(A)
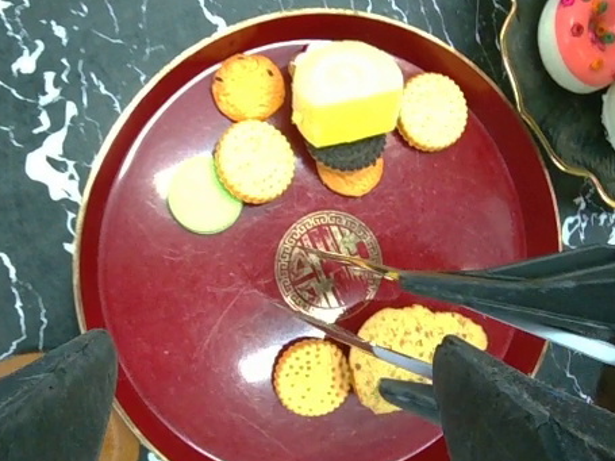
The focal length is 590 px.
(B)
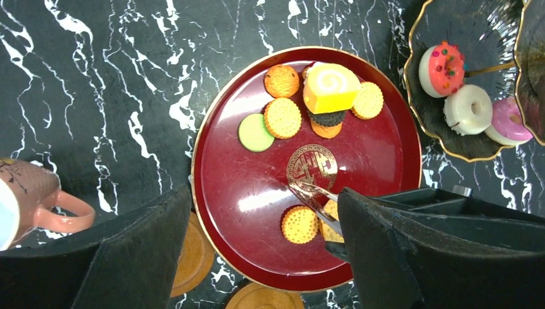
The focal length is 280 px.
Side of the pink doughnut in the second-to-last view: right.
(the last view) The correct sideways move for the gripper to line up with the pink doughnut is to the right.
